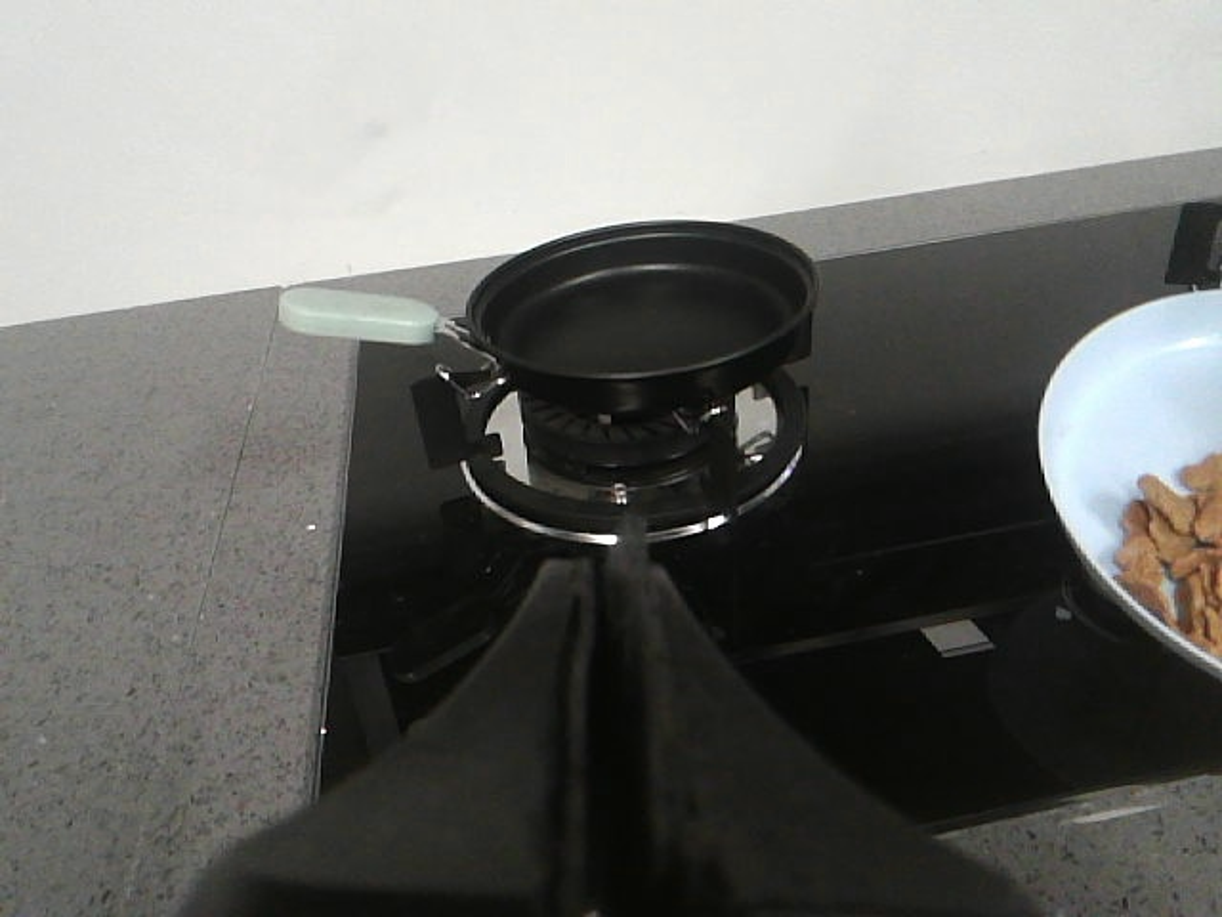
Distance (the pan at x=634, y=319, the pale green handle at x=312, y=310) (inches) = 6.3
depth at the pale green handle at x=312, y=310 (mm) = 384
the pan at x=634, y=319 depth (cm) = 47.4
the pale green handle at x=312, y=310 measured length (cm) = 6.3
